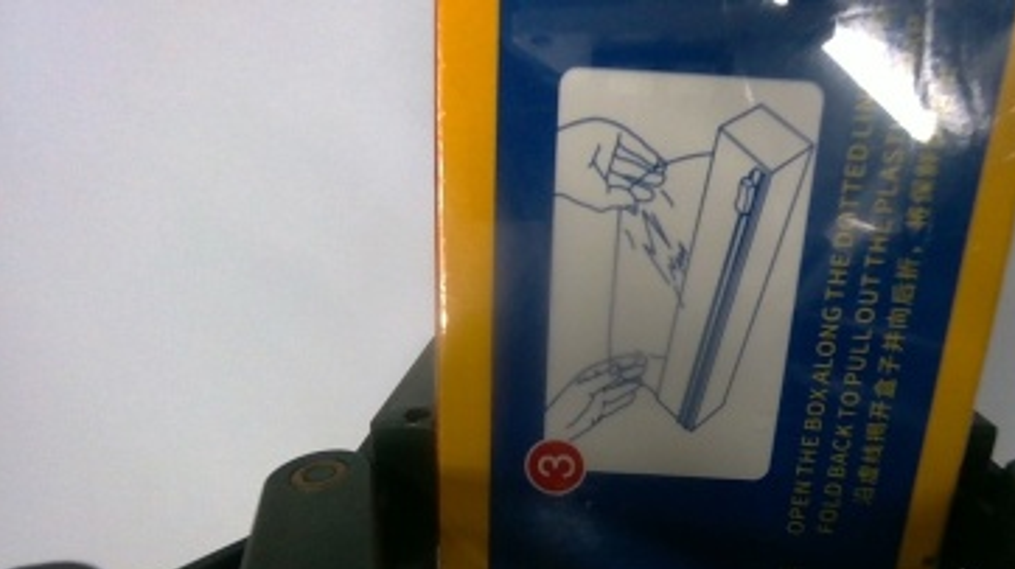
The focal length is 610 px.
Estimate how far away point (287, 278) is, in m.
0.168
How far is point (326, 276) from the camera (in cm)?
16.5
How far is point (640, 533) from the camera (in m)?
0.072
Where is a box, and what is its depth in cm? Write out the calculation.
Location: (733, 163)
Edges: (438, 336), (988, 336)
Size in the image = 988 - 438 = 550 px
Physical size ≈ 6.0 cm
Depth = focal length × physical size / size in the image = 610 × 6.0 / 550 = 6.7 cm
